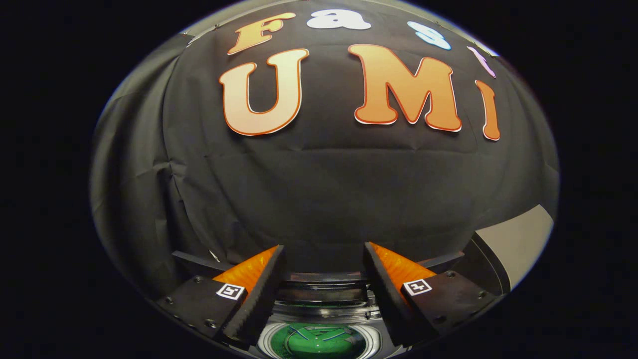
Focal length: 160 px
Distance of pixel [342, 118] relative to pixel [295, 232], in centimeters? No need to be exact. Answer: 48 centimeters
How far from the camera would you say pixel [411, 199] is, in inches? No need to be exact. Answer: 19 inches
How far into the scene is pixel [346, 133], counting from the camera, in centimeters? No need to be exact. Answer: 42 centimeters
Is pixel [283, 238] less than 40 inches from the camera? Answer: Yes
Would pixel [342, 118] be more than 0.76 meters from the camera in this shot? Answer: No
